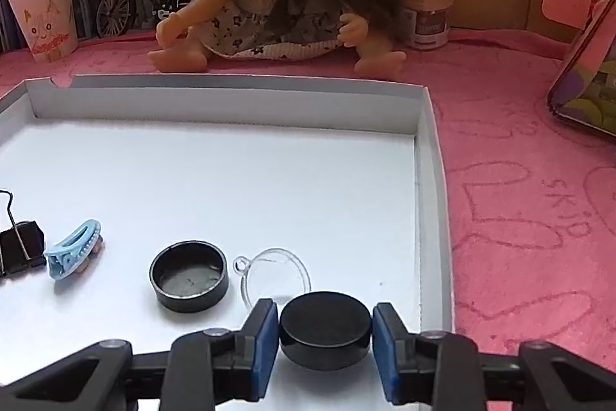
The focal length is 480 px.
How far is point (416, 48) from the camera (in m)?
0.415
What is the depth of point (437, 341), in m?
0.095
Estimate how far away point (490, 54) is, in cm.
41.8
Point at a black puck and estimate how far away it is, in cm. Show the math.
Position in the image: (324, 327)
Endpoints: (324, 291), (324, 370)
Size in pixels = 370 - 291 = 79 px
True size ≈ 2.7 cm
Distance from the camera = focal length * true size / size in pixels = 480 * 2.7 / 79 = 16.4 cm
